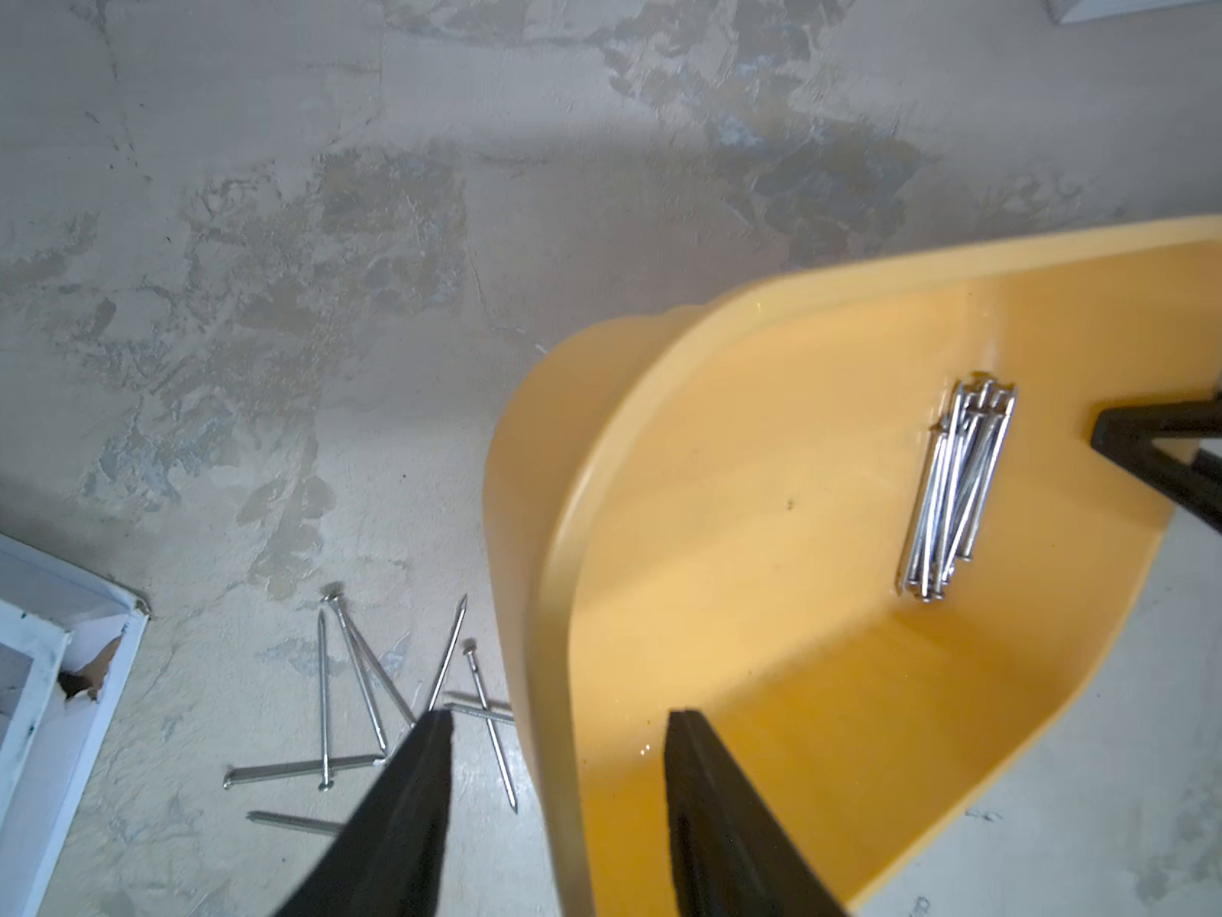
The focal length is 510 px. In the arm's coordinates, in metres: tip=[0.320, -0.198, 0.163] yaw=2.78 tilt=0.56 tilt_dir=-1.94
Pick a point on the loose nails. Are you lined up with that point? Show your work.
Loose nails: at (364, 698)
Spot straight below the gripper: (569, 736)
Offset right in the picture ~ -0.096 m
Offset up in the picture ~ -0.047 m (as if seen from straight overhead; perspective puts the point's pixel above the landing spot)
Picture right, in the arm's axes = (cos(yaw), sin(yaw)) = (cos(2.78), sin(2.78)) = (-0.935, 0.354)
Picture up, in the arm's axes = (-sin(yaw), cos(yaw)) = (-0.354, -0.935)
Move = offset right * picture right + offset up * picture up = -0.096 * (-0.935, 0.354) + (-0.047) * (-0.354, -0.935) = (0.106, 0.010) m
New position = tip + move = (0.320, -0.198) + (0.106, 0.010) = (0.426, -0.188) m
Length of the move = sqrt(0.106**2 + 0.010**2) = 0.106 m
Lined up (within 0.02 m)? 0.106 >= 0.02, so no
